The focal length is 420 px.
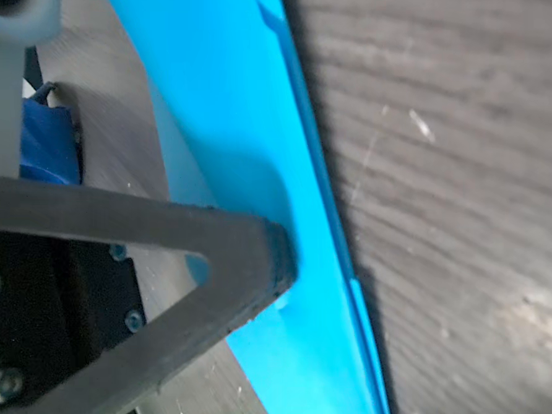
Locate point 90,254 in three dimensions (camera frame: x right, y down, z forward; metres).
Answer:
(-0.049, 0.013, 0.127)

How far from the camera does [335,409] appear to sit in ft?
0.306

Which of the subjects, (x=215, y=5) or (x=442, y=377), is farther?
(x=215, y=5)

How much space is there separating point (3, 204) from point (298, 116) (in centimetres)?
6.5

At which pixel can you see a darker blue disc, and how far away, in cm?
(46,135), 31.4 cm

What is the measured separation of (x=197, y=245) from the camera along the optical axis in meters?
0.096

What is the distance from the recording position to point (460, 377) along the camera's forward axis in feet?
0.198

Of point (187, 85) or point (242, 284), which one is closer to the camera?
point (242, 284)

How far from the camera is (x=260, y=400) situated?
0.425 feet

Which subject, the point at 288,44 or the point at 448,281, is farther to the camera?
the point at 288,44

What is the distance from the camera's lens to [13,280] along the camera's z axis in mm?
109

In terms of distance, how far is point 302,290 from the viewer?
9.6 centimetres

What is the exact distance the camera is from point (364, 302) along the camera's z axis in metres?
0.079

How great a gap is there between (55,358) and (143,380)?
0.093ft

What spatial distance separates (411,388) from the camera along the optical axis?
2.80 inches

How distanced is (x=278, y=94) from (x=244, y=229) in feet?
0.091

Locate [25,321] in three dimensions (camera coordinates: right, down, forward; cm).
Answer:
(-5.6, 2.6, 10.9)
